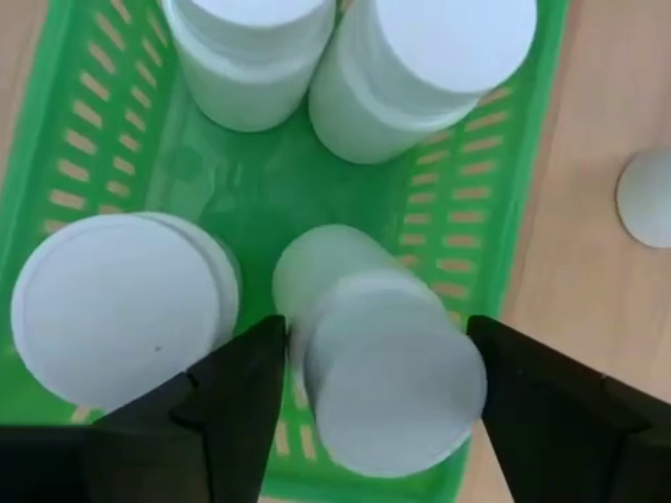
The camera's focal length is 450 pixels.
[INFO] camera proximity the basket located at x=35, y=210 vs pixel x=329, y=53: the basket located at x=35, y=210
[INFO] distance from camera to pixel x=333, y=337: 3.3 inches
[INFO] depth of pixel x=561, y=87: 7.2 inches
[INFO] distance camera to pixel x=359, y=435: 3.1 inches
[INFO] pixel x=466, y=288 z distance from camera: 4.8 inches
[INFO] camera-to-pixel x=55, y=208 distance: 4.0 inches
